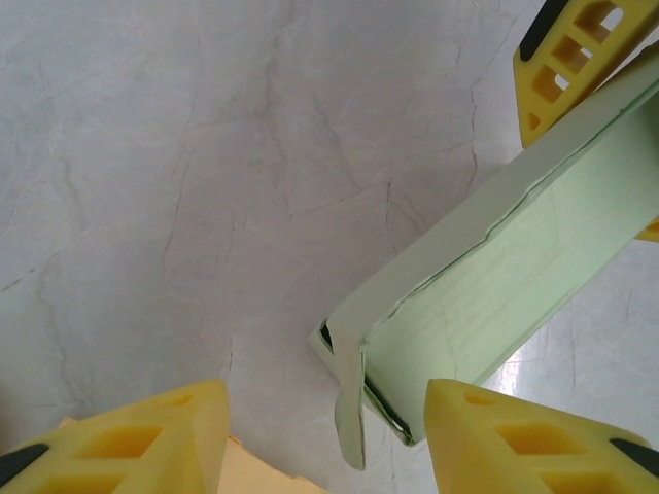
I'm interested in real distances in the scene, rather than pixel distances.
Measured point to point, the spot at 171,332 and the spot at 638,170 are 7.9 in apart.
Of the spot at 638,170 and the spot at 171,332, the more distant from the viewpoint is the spot at 171,332.
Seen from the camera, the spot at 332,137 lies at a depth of 9.0 in.
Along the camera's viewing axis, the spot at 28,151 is 8.4 in out.
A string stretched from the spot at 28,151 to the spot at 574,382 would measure 12.4 in.
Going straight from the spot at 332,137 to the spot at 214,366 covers 5.4 in.
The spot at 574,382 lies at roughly 8.3 in from the camera.
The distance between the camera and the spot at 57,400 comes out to 7.5 in.
